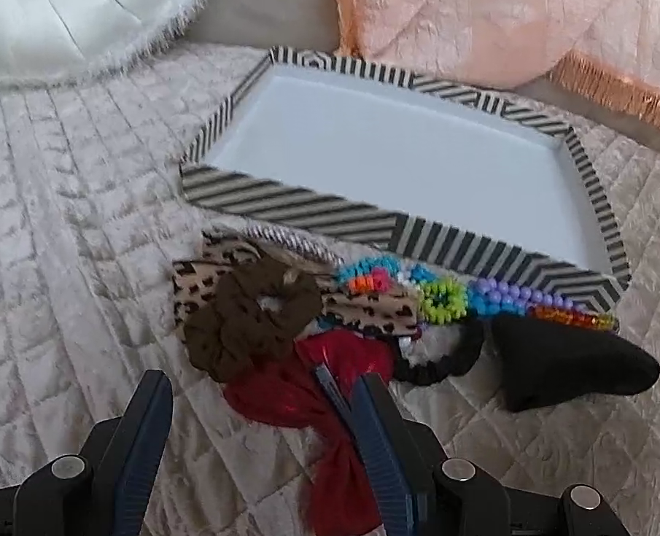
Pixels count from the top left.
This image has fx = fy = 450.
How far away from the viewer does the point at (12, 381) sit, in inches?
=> Around 7.7 in
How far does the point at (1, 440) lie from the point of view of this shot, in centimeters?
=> Around 17.5 cm
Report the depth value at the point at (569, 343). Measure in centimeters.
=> Around 22.8 cm
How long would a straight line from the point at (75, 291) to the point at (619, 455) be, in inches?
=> Around 13.7 in
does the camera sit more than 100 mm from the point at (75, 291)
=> Yes
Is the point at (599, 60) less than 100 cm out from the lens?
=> Yes
